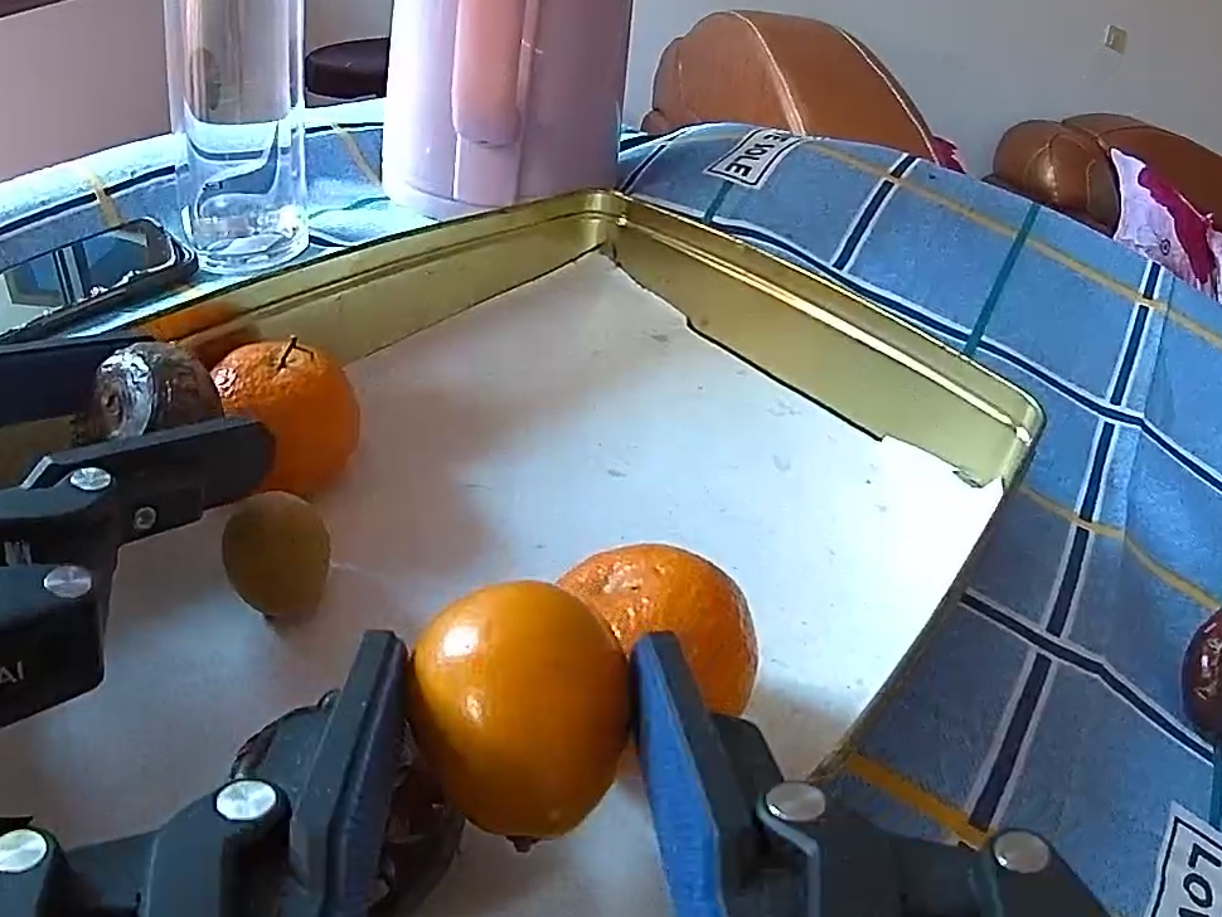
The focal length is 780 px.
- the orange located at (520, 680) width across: 3 centimetres.
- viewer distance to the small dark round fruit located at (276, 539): 17 centimetres.
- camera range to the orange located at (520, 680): 10 centimetres.
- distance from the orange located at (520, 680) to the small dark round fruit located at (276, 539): 8 centimetres.
